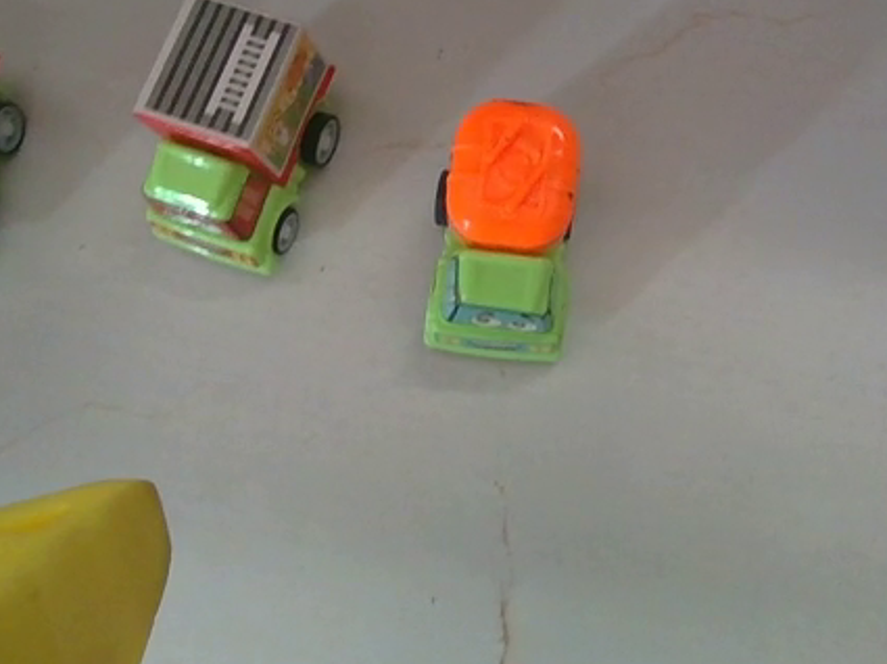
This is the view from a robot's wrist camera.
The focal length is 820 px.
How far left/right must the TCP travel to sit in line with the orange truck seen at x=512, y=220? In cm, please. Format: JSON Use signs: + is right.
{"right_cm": -0.5}
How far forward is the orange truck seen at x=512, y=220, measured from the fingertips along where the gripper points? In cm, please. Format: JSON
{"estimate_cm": 7.1}
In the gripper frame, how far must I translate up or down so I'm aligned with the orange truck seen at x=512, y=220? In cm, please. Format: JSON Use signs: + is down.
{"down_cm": -0.4}
